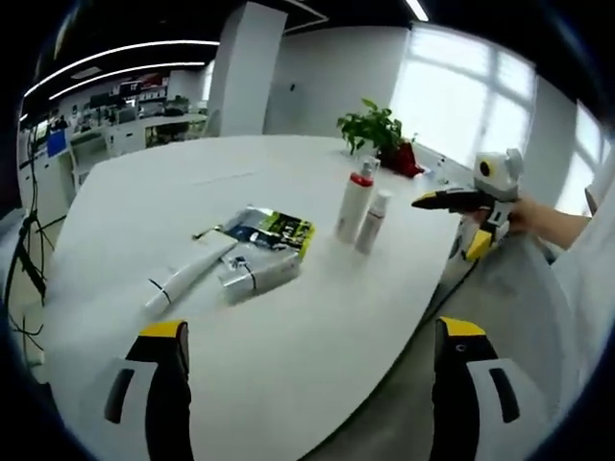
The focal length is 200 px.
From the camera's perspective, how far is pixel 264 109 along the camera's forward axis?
2.704m

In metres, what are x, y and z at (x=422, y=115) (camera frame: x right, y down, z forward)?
(1.336, -1.386, 1.915)

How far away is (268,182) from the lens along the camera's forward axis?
56.5 cm

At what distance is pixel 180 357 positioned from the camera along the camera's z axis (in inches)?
2.49

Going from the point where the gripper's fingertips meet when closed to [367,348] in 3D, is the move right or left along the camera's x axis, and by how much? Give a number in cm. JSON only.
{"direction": "right", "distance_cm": 7.3}

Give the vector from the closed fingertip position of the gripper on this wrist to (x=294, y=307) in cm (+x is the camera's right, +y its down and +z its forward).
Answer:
(-2.0, 5.2, 13.2)

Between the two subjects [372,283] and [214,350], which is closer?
[214,350]

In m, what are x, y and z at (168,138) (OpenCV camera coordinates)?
(-2.115, -1.353, 2.239)

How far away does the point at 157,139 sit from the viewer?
2096 mm

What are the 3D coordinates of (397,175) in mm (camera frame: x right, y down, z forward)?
(460, -296, 1002)

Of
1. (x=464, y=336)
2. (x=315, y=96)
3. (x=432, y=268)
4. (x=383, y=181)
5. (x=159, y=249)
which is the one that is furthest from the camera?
(x=315, y=96)

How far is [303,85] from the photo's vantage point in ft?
9.112

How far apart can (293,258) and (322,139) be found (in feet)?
4.426

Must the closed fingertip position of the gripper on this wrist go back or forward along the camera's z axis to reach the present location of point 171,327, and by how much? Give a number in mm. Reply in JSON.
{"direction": "back", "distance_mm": 44}

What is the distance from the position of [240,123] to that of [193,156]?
237.5 cm

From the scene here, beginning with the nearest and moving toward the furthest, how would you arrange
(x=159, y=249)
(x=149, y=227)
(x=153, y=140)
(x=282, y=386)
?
(x=282, y=386) < (x=159, y=249) < (x=149, y=227) < (x=153, y=140)

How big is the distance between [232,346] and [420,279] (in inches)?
13.49

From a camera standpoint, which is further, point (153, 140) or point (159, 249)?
point (153, 140)

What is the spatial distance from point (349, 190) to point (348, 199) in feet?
0.054

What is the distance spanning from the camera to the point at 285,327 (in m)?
0.229

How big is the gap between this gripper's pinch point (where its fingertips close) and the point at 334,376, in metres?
0.131

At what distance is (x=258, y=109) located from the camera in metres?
2.650

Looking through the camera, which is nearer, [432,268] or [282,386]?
[282,386]

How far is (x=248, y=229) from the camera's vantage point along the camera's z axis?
0.364 meters

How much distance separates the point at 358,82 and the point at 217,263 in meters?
2.978

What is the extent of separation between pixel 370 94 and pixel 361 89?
15.5 centimetres

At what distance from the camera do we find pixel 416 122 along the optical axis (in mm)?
1995
